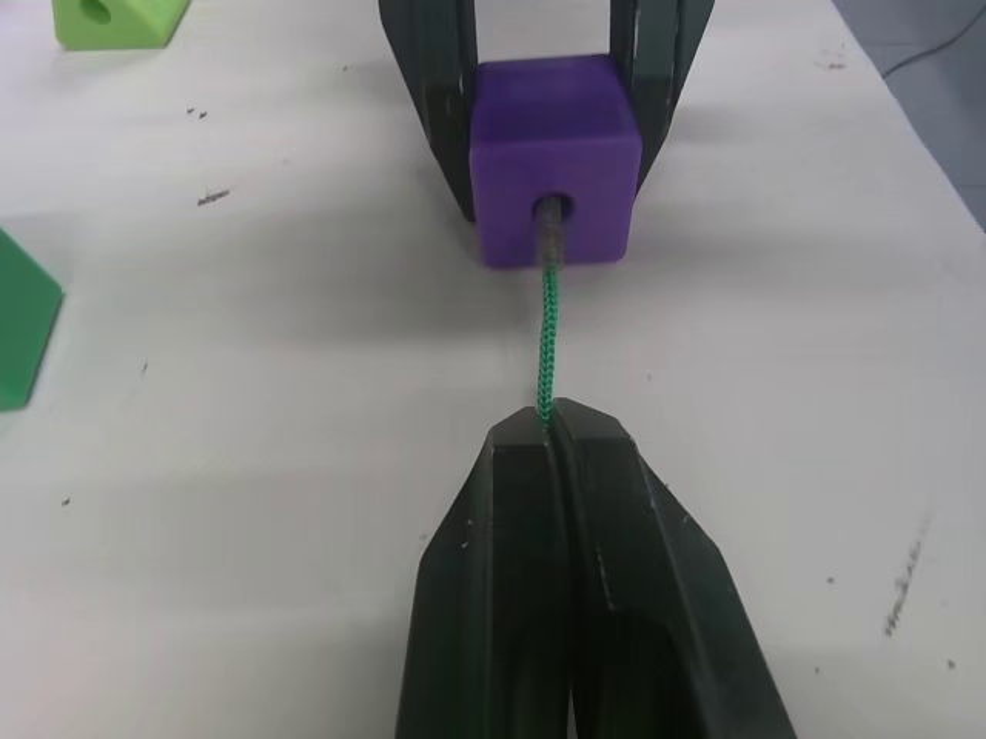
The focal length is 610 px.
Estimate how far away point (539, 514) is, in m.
0.068
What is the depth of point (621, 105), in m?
0.106
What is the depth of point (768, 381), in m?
0.107
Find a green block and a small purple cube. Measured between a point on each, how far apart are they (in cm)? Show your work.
Green block: pixel (28, 293), depth ~ 11.7 cm
Small purple cube: pixel (556, 131), depth ~ 10.3 cm
Offset in the image plane ~ 10.5 cm
Depth offset = 11.7 - 10.3 = 1.4 cm
Straight-line distance = sqrt(offset in the image plane**2 + depth offset**2) = sqrt(10.5**2 + 1.4**2) = 10.6 cm
